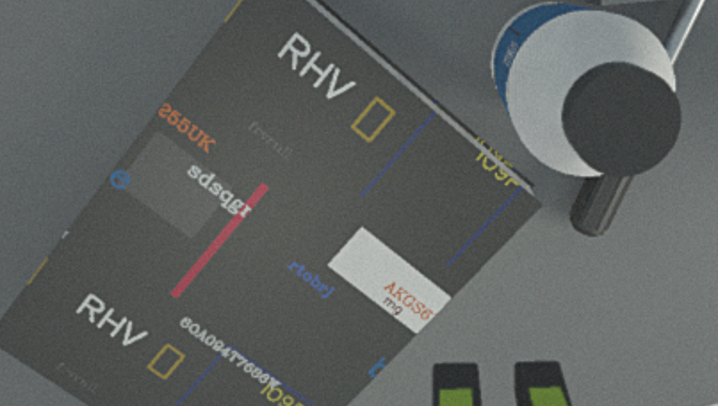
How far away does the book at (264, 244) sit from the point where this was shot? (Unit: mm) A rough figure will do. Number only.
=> 312
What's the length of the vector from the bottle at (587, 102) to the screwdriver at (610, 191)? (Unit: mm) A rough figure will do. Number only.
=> 139
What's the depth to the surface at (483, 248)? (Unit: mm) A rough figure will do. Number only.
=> 299
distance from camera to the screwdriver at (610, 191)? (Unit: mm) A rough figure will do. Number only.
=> 296
